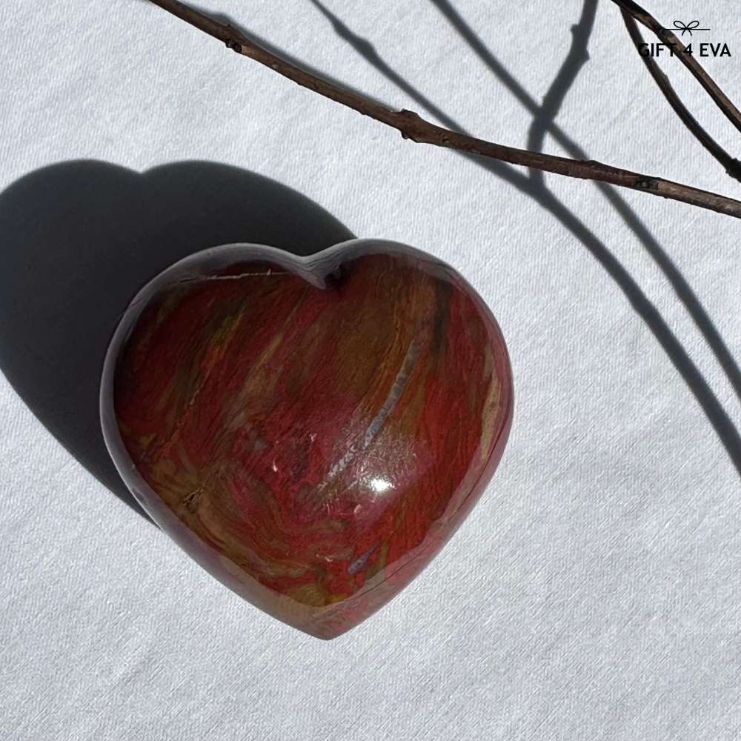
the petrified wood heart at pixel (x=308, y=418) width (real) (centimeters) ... 7
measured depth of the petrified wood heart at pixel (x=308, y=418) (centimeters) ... 27
